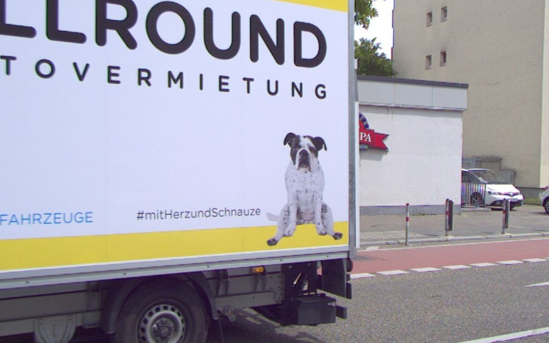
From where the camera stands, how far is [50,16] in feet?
10.7

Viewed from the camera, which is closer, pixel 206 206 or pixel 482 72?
pixel 206 206

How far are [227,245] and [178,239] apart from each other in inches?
15.2

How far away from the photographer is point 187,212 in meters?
3.77

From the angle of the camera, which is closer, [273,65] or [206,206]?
[206,206]

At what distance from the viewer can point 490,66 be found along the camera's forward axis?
30730 millimetres

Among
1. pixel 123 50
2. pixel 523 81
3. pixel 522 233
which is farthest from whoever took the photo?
pixel 523 81

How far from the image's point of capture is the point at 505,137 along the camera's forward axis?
2982cm

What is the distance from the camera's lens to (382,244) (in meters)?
4.67

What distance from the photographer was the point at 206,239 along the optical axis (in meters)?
3.83

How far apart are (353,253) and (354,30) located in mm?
2012

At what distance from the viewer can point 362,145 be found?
457 cm

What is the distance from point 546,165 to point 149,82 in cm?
2898

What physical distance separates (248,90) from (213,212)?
3.06ft

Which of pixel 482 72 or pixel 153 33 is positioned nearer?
pixel 153 33

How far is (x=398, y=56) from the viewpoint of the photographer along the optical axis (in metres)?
4.75

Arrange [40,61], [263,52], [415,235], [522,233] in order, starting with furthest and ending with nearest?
[522,233], [415,235], [263,52], [40,61]

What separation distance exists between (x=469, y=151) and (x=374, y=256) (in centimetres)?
2921

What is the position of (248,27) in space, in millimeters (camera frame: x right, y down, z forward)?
(-201, -1061, 4023)

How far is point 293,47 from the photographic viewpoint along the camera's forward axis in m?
4.29

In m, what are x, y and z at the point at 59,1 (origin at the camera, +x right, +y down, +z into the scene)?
(-1.40, -1.06, 3.34)

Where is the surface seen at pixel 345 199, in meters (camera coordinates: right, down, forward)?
(0.60, 0.23, 4.51)

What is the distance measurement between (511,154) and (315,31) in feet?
92.0
